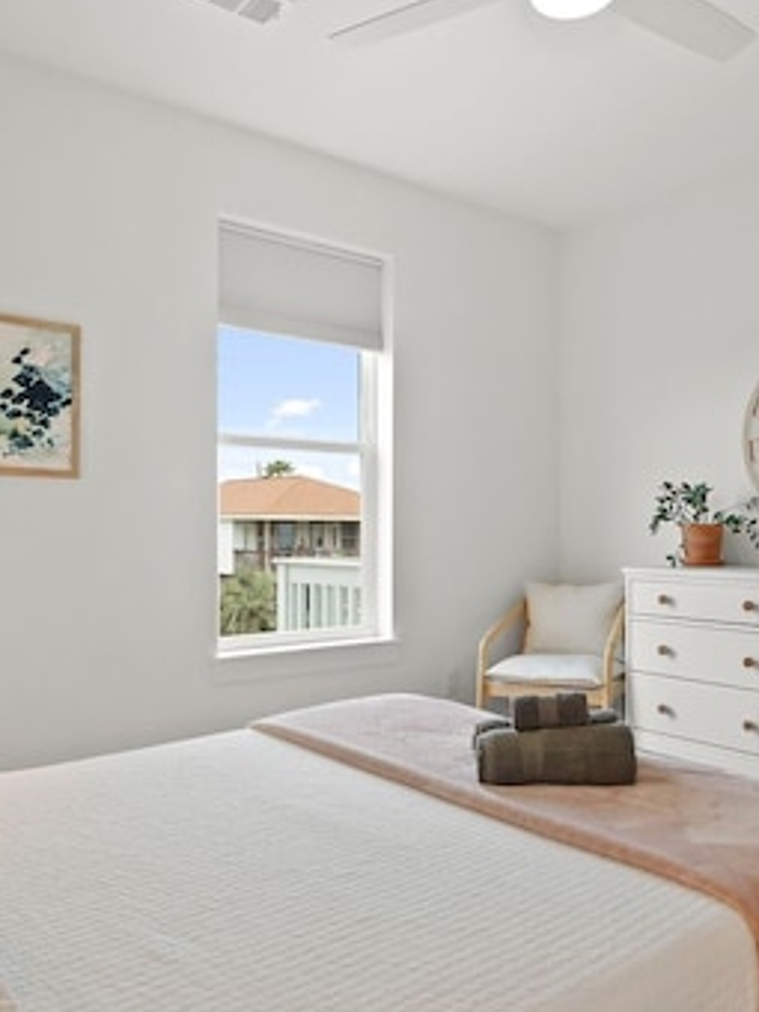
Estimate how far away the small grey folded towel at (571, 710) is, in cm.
204.3
